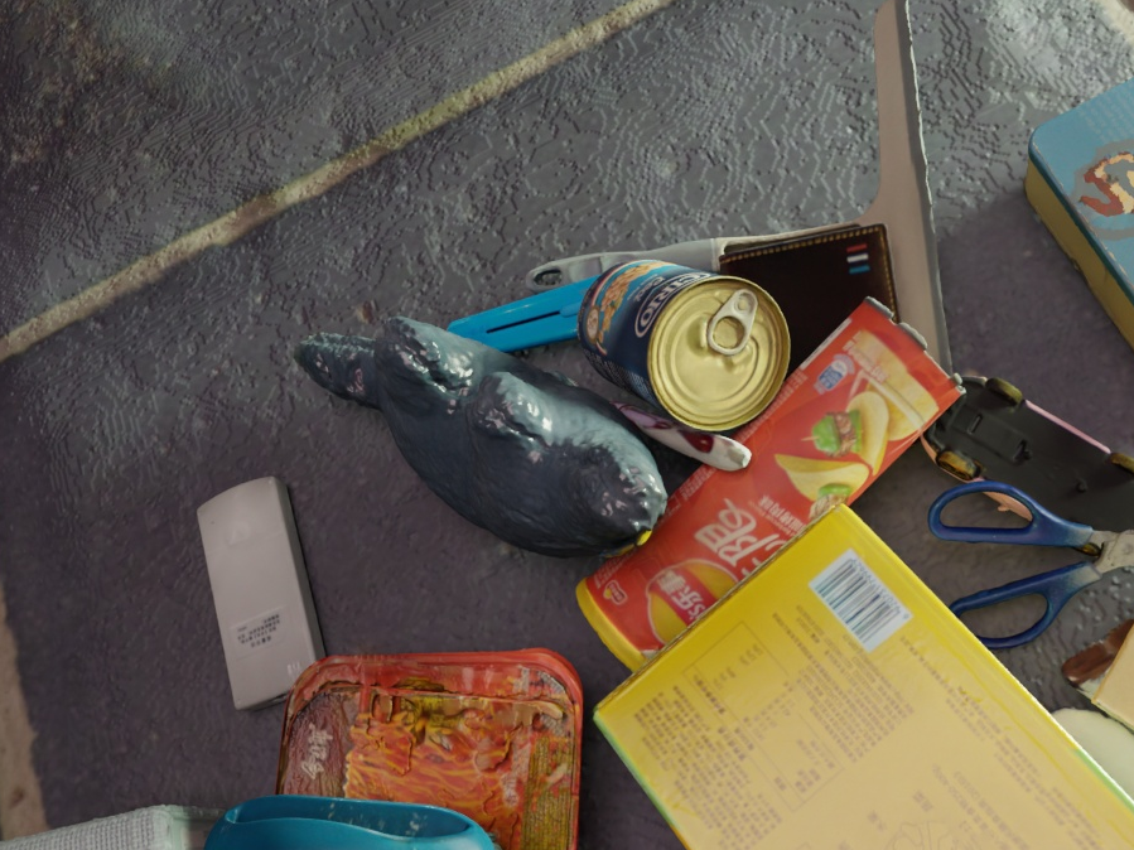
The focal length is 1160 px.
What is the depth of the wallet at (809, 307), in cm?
63.4
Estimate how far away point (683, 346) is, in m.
0.567
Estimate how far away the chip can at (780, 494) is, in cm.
59.1
